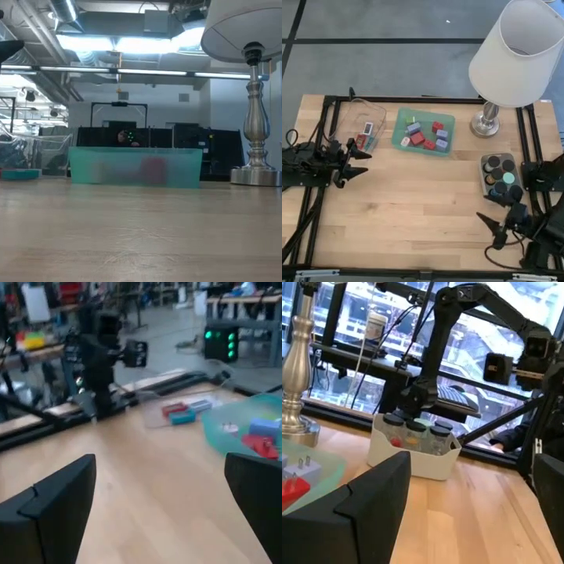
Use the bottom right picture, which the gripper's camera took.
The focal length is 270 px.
### how much further forward from the fingertips to the green tray at <325, 466>
I need it in mm. A rough figure will do.
260

### Move the end effector until it points at the green tray at <325, 466> — how far in each direction, sideways and vertical? I need it in mm. A rough figure will do.
left: 193, then down: 155

